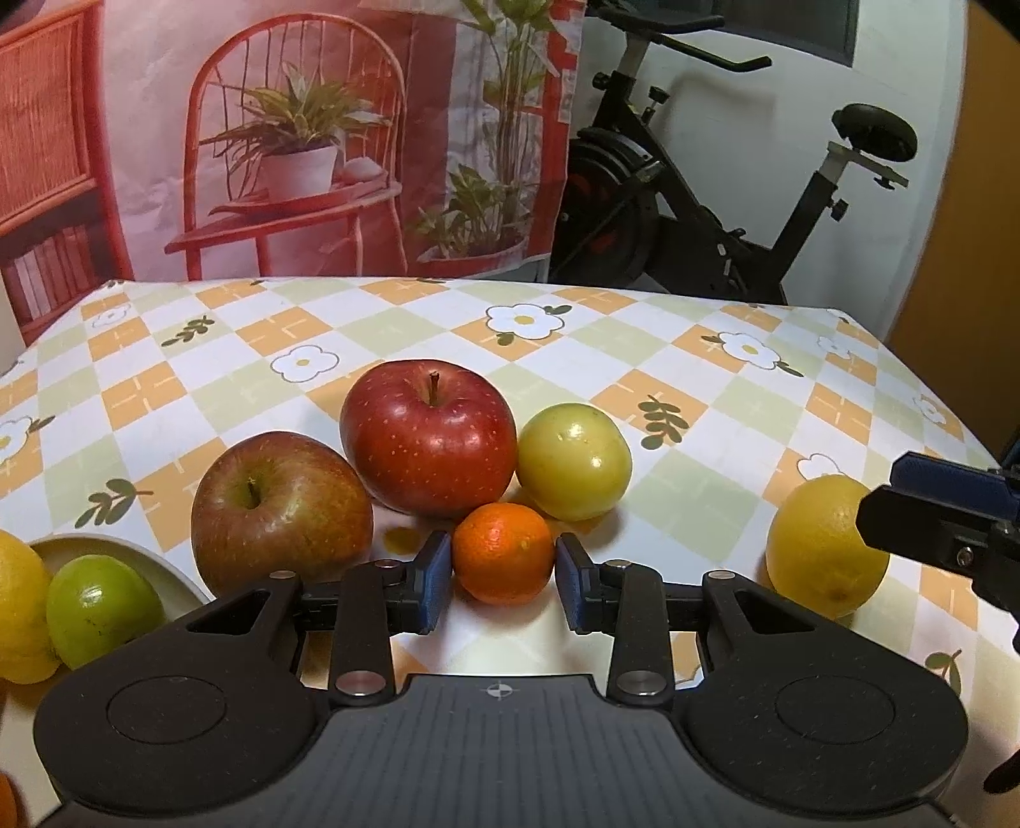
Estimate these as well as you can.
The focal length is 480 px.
> Of the two, the red-green apple at (281, 510) and the red apple at (429, 437), which one is farther back? Reply in plain English.
The red apple lies farther out.
> what depth is the yellow-green fruit at
Round it. Reply in plain English.
Somewhere near 0.17 m.
> Report the depth value at the exercise bike. Round it. Reply in plain English.
About 1.07 m from the camera.
> What distance is the small orange tangerine from the camera at? Round it. Reply in plain English.
0.14 m from the camera.
